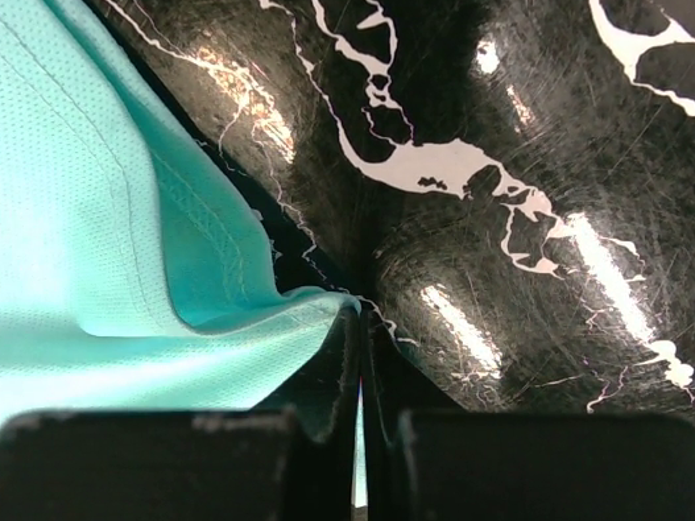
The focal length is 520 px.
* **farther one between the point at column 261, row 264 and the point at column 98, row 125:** the point at column 261, row 264
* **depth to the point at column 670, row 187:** 11.5 cm
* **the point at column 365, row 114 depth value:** 10.8 cm
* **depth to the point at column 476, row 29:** 9.5 cm
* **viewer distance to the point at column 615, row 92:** 10.1 cm
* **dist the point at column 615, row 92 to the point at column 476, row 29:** 3.2 cm
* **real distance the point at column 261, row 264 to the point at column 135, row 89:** 5.1 cm
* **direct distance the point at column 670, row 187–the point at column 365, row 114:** 7.2 cm
